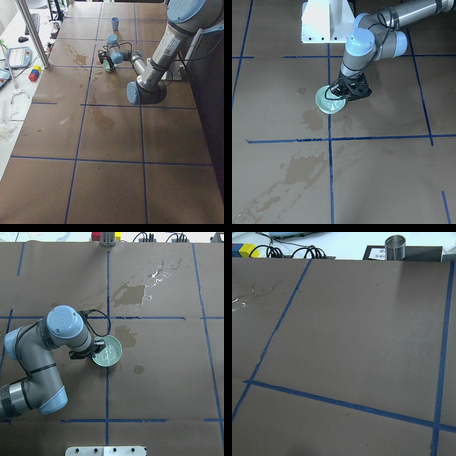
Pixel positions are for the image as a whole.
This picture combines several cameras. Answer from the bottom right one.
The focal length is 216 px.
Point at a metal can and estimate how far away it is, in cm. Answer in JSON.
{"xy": [395, 248], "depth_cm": 58.0}
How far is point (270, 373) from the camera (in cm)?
48.8
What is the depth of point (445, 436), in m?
0.361
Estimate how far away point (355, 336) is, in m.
0.491
